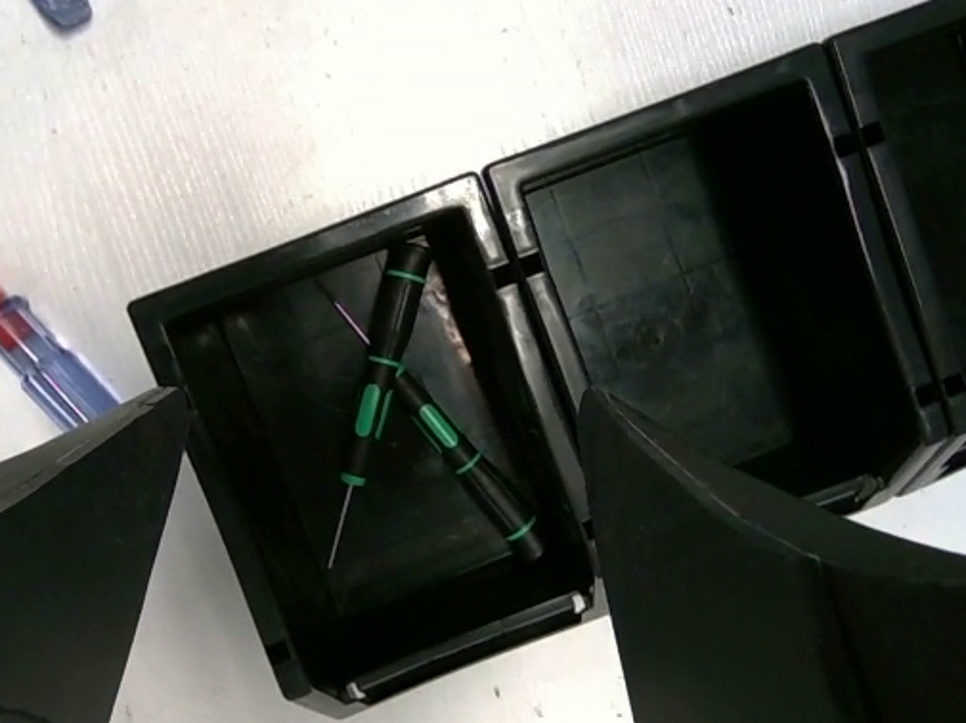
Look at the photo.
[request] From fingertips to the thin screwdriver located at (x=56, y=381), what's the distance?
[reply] About 20.2 cm.
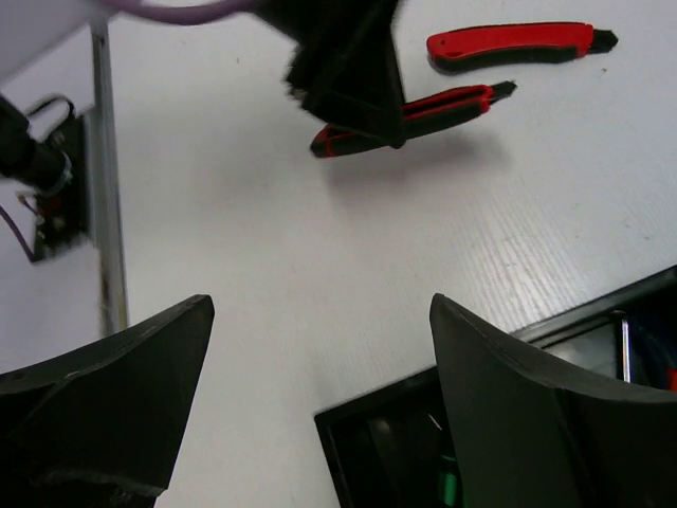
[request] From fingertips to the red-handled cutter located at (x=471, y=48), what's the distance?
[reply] About 33.9 cm.
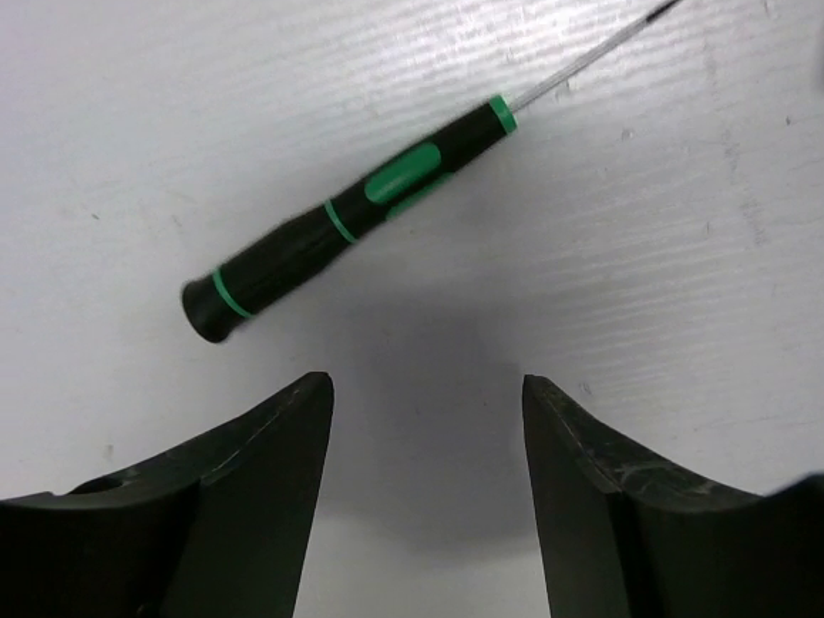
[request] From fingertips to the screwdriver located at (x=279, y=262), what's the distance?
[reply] About 5.0 cm.
